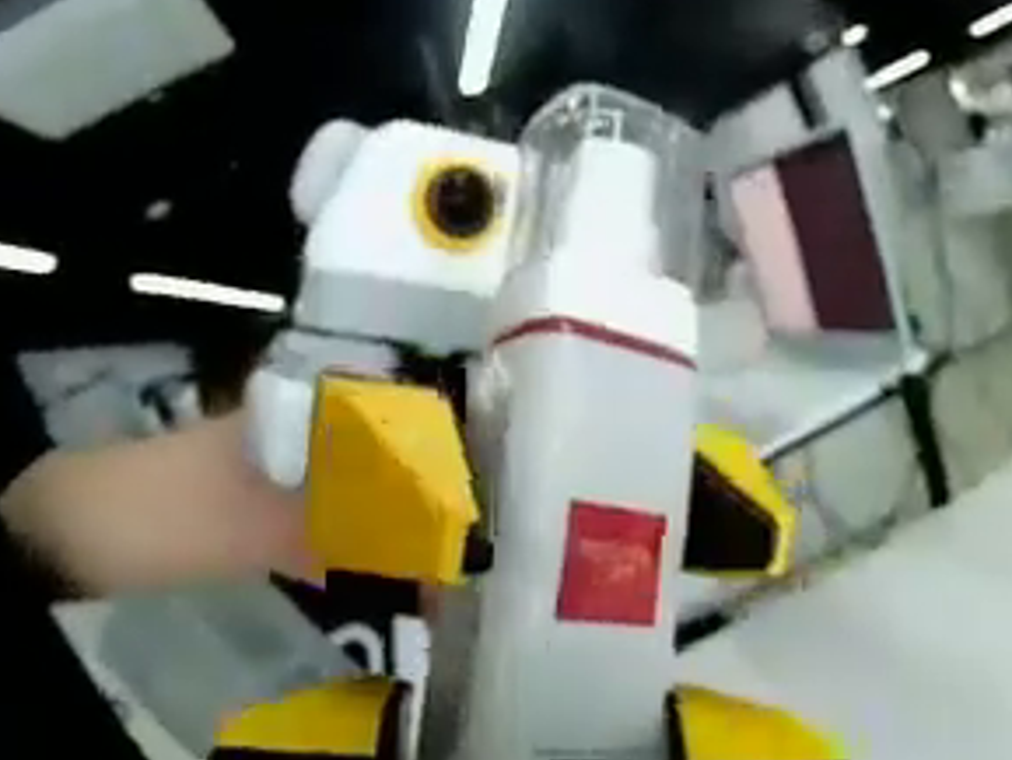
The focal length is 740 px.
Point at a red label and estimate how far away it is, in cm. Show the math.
Location: (614, 548)
Endpoints: (606, 621), (615, 509)
Apparent size = sqrt((615 - 606)^2 + (621 - 509)^2) = 112 px
Real size: about 1.5 cm
Distance from the camera = focal length * real size / apparent size = 740 * 1.5 / 112 = 9.9 cm
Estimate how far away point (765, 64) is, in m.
0.60
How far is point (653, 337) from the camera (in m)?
0.10
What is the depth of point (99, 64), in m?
2.34
